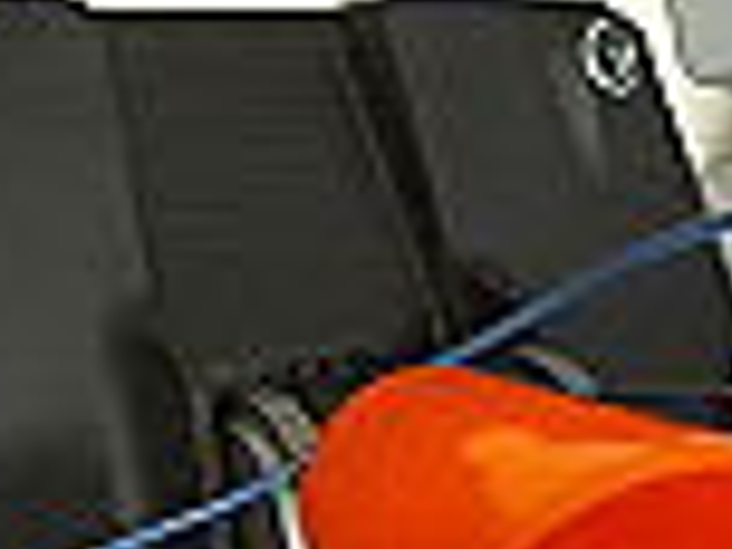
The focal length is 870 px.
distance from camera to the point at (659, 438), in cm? 17.2 centimetres
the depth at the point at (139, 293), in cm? 42.7 centimetres
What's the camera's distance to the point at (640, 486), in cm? 18.8 centimetres
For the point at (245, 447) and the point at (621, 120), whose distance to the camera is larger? the point at (621, 120)
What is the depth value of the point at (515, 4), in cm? 62.7 centimetres
